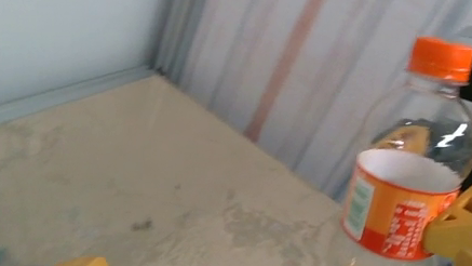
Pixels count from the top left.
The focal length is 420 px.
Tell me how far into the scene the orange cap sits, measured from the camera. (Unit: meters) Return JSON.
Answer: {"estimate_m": 0.205}
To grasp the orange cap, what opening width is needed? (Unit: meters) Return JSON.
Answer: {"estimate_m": 0.017}
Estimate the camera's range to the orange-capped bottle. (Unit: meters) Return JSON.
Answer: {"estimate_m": 0.212}
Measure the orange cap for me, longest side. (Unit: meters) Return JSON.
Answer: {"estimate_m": 0.029}
